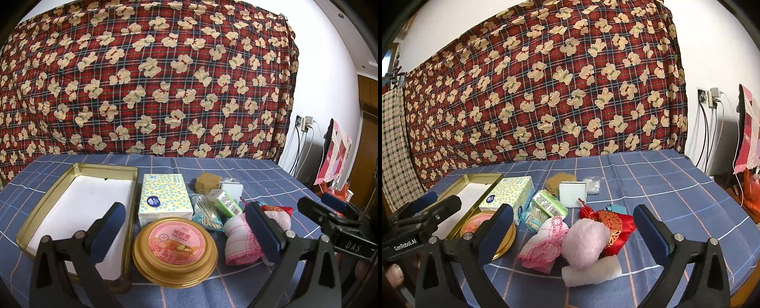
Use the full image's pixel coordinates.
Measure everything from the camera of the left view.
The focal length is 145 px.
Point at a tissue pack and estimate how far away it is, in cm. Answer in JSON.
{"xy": [163, 199], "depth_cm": 24.8}
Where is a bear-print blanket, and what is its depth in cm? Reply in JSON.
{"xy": [151, 78], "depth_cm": 42.1}
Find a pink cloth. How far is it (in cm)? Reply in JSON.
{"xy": [239, 242], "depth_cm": 18.9}
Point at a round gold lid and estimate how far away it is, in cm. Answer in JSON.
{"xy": [175, 251], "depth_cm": 15.6}
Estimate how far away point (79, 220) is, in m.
0.207
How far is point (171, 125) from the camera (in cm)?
52.5
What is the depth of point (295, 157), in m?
0.775
